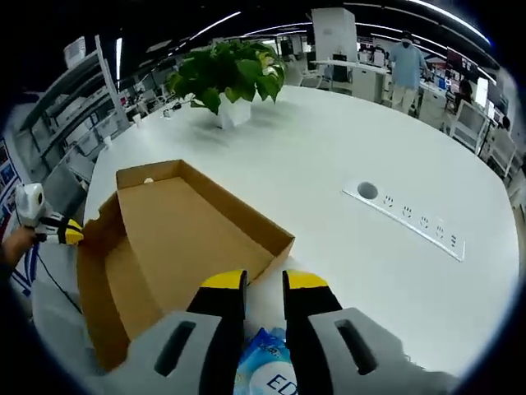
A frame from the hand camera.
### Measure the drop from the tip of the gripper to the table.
Approximately 9.1 centimeters

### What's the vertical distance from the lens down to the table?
Approximately 22.3 centimeters

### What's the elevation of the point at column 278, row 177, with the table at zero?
Approximately 0.0 centimeters

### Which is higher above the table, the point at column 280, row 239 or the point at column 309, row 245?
The point at column 280, row 239

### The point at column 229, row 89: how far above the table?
Approximately 14.1 centimeters

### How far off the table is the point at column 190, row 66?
Approximately 23.3 centimeters

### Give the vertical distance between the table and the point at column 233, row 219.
Approximately 1.9 centimeters

